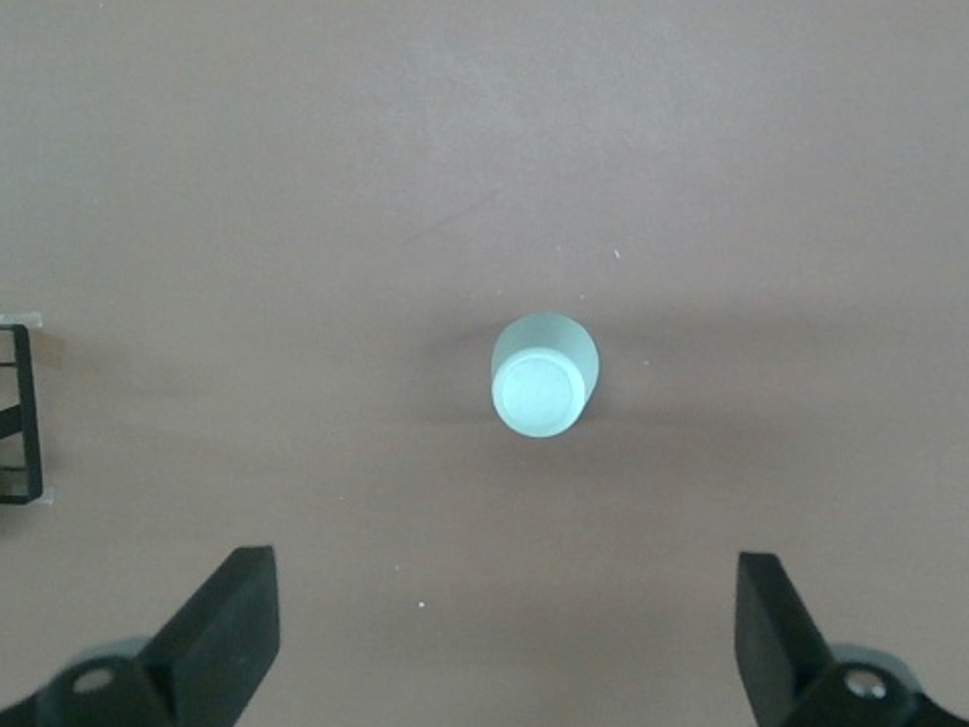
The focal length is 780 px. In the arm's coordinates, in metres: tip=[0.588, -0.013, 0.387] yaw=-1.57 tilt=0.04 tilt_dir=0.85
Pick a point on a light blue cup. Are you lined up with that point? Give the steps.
Light blue cup: pixel (546, 353)
Spot straight below the gripper: (562, 330)
Offset right in the picture ~ -0.009 m
Offset up in the picture ~ -0.008 m
Picture right, in the arm's axes = (cos(yaw), sin(yaw)) = (cos(-1.57), sin(-1.57)) = (0.001, -1.000)
Picture up, in the arm's axes = (-sin(yaw), cos(yaw)) = (1.000, 0.001)
Move = offset right * picture right + offset up * picture up = -0.009 * (0.001, -1.000) + (-0.008) * (1.000, 0.001) = (-0.008, 0.009) m
Goal = tip + move = (0.588, -0.013) + (-0.008, 0.009) = (0.580, -0.004) m
Distance to move = sqrt((-0.008)**2 + 0.009**2) = 0.012 m
Lined up (within 0.02 m)? 0.012 < 0.02, so yes
